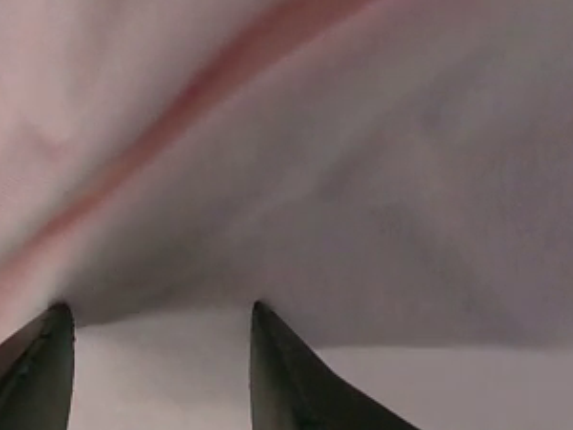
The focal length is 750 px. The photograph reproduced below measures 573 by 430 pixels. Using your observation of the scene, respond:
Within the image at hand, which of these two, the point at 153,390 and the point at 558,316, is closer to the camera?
the point at 558,316

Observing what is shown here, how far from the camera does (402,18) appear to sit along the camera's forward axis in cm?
11.1

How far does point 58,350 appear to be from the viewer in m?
0.13

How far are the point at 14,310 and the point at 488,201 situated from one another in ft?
0.31

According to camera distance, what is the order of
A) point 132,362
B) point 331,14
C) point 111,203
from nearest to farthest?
point 331,14
point 111,203
point 132,362

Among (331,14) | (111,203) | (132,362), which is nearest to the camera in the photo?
(331,14)

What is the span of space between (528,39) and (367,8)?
0.91 inches

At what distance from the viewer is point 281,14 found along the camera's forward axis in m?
0.11

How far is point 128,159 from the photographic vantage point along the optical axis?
0.13 m

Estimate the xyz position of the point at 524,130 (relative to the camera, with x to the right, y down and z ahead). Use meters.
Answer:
(0.036, -0.013, 0.121)

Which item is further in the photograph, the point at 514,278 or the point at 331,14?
the point at 514,278

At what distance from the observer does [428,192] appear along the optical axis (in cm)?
12.9

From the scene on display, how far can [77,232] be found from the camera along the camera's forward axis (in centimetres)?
13.8

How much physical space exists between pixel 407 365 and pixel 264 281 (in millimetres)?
35

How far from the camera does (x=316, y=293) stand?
0.472ft

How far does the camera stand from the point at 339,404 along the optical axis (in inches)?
3.79

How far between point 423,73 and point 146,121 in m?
0.04

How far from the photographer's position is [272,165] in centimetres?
12.7

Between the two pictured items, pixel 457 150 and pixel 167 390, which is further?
pixel 167 390

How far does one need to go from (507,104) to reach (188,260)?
62mm

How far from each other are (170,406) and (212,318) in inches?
1.22

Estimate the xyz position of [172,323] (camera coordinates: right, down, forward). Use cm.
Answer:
(-2.3, 2.2, 15.1)

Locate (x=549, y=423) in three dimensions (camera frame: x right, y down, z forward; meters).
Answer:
(0.053, 0.043, 0.161)
